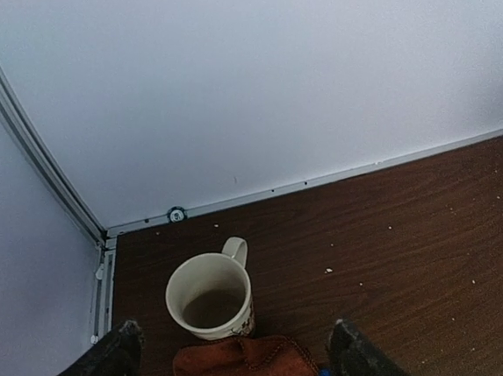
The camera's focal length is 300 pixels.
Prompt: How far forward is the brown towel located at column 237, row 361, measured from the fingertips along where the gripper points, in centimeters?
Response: 12.3 cm

